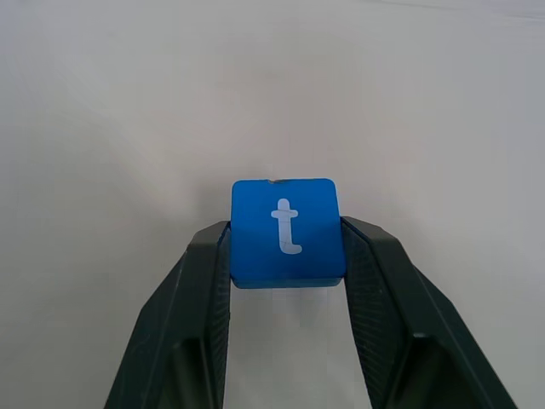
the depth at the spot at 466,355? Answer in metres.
0.057 metres or so.
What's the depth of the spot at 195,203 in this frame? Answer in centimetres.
Depth: 12.2 centimetres.
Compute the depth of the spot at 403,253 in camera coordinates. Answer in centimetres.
Roughly 7.2 centimetres.
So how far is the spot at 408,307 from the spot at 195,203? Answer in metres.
Looks like 0.082 metres.
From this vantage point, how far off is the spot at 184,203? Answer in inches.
4.8 inches or so.
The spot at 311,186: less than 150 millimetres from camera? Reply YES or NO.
YES
